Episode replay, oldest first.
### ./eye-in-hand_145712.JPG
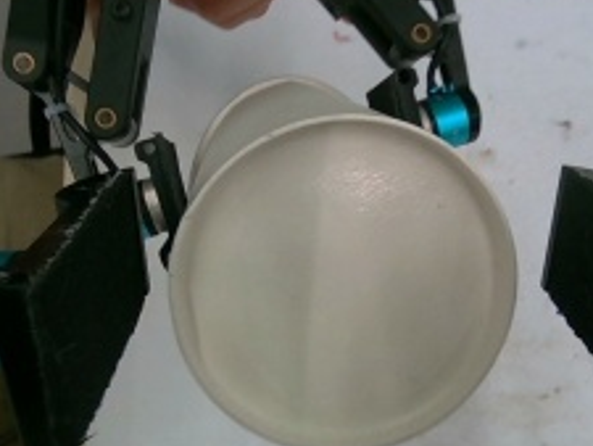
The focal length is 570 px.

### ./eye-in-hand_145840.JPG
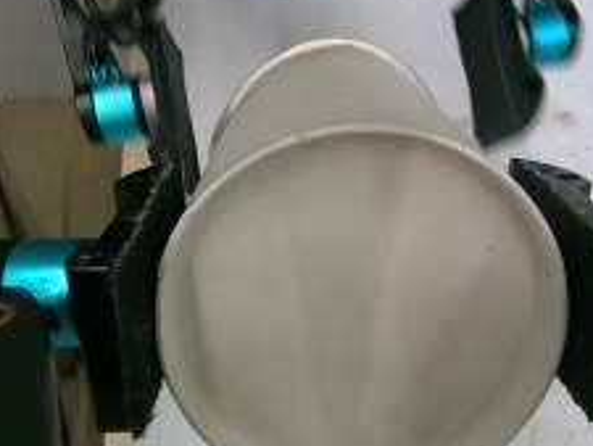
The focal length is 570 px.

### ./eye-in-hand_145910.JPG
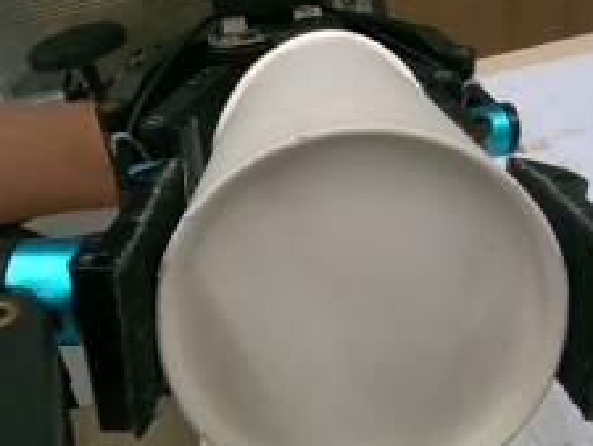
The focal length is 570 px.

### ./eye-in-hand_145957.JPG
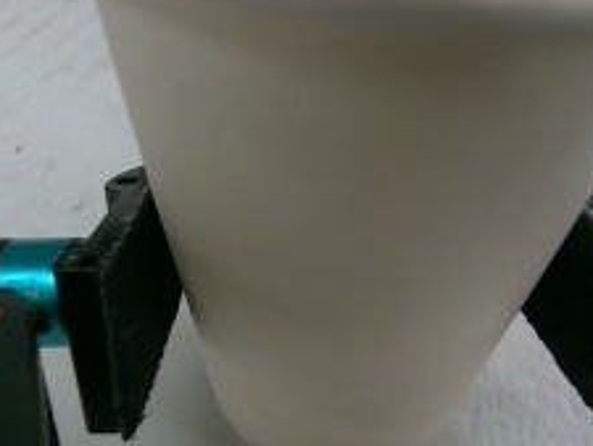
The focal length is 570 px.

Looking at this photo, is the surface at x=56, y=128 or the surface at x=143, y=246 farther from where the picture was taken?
The surface at x=56, y=128
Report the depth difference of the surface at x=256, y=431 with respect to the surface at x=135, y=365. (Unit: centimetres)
About 2.4cm
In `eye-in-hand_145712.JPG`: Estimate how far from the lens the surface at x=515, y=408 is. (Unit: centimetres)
About 24.6cm
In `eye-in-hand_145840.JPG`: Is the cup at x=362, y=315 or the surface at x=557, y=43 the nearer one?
The cup at x=362, y=315
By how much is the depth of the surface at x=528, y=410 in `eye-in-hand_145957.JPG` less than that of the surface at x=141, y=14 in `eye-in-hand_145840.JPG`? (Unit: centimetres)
2.1cm
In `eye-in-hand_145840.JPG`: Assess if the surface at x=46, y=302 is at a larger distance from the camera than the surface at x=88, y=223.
No
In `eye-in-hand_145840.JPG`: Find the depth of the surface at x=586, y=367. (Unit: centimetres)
About 8.3cm
